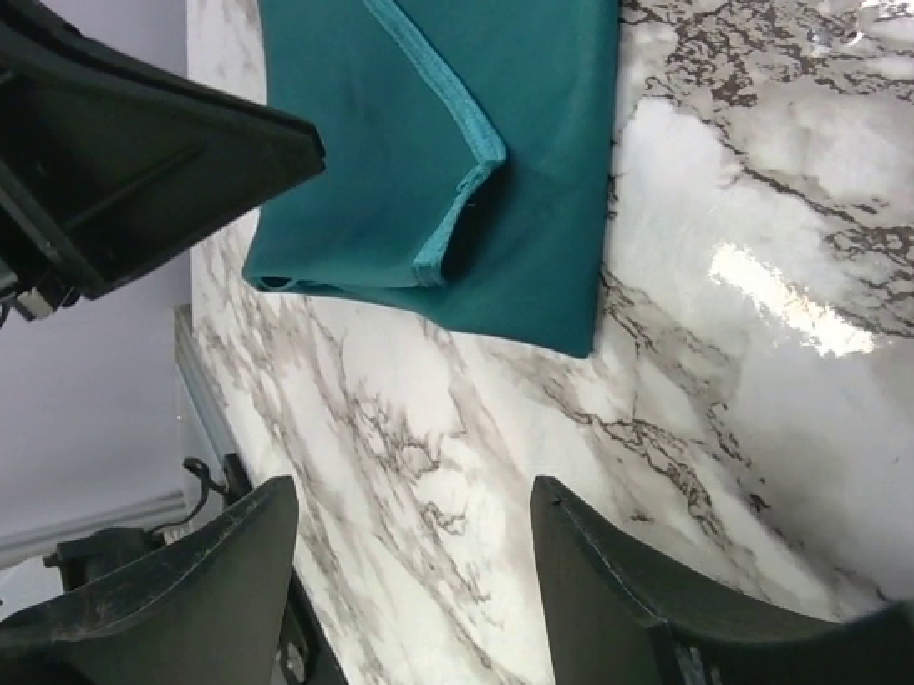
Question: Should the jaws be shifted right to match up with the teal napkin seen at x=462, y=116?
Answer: yes

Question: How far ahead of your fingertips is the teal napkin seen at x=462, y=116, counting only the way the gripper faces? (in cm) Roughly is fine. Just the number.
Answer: 12

